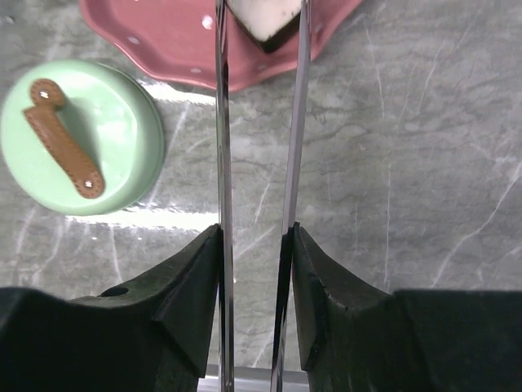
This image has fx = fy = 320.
need to line the fingers up with the green lid located at [81, 135], which way, left or right?
left
What is the forward (approach-axis) distance from the jaw tips to the pink plate located at [163, 41] (m)?
0.132
In this picture, the pink plate located at [163, 41] is left of the gripper or right?
left
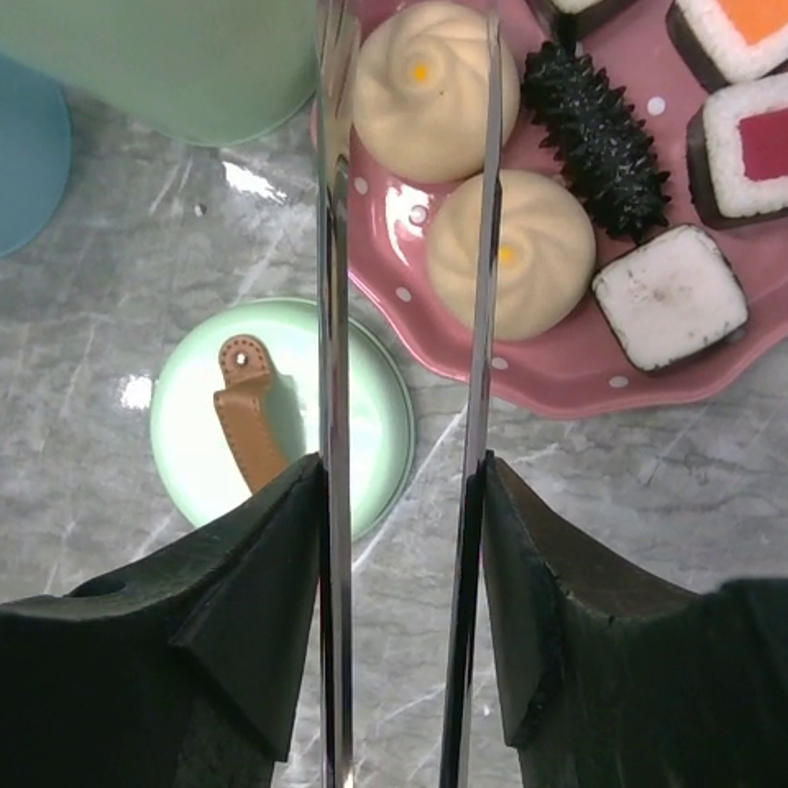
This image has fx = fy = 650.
What is the forward (approach-axis) distance from the jaw tips to the bun located at [416, 91] (m)?
0.125
